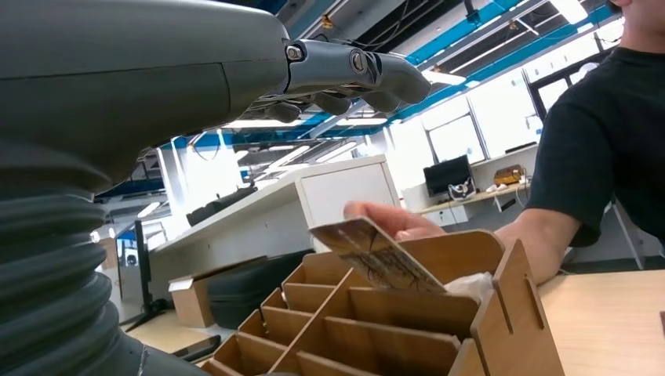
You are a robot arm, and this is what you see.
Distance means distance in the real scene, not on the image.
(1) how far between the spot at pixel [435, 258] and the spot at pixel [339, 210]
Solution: Approximately 33.1 cm.
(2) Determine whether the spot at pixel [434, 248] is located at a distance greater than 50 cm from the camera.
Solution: No.
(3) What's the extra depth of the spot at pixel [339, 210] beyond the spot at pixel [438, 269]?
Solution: Approximately 32.7 cm.
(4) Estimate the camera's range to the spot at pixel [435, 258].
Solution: Approximately 18.8 cm.
